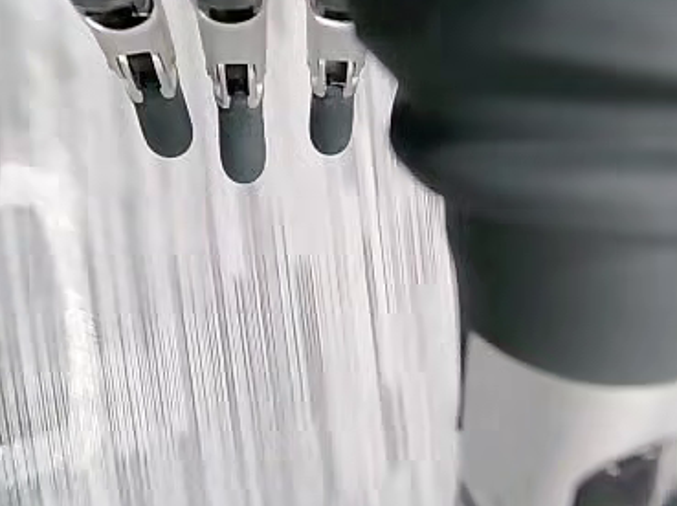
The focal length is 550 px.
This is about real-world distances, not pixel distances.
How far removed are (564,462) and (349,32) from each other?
91 mm

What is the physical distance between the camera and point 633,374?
58 mm

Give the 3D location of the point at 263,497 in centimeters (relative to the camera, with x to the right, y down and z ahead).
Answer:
(-9.3, 30.1, 67.8)

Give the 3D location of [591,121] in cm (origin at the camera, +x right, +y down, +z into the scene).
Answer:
(2.2, -1.2, 5.1)

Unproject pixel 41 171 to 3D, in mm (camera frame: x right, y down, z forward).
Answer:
(-283, -78, 497)

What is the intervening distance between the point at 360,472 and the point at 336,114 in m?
0.693

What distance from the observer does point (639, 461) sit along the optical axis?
6.5 cm

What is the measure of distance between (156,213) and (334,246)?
0.255m

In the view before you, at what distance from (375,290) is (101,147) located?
0.419 m

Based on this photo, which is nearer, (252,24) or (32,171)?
(252,24)

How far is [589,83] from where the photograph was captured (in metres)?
0.050

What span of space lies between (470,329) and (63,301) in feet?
1.743

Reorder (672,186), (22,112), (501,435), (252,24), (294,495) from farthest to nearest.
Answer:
1. (294,495)
2. (22,112)
3. (252,24)
4. (501,435)
5. (672,186)

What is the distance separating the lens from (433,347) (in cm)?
87.6

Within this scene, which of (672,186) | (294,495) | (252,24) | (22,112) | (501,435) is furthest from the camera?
(294,495)

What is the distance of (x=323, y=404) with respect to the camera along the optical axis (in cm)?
73.9

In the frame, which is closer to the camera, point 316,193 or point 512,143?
point 512,143

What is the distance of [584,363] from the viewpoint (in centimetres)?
6.2

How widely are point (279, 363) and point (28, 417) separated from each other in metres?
0.292

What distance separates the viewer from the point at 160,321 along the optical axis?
1.915 feet

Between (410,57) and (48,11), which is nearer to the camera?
(410,57)

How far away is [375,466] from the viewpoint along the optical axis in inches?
31.49

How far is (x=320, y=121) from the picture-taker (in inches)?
7.67
